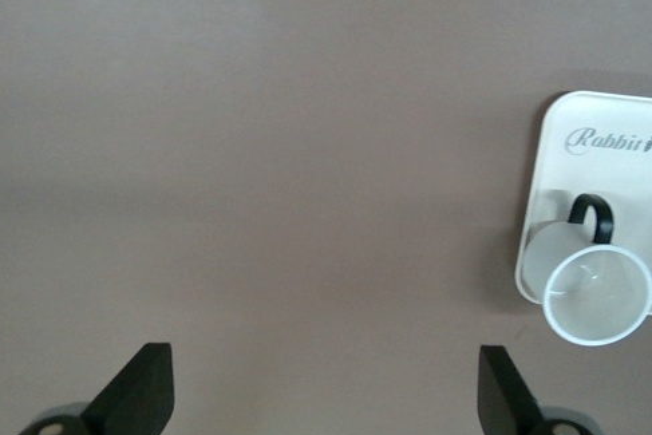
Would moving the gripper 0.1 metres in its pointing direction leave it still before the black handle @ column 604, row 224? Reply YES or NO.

YES

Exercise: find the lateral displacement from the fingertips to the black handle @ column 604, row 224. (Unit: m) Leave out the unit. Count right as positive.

+0.224

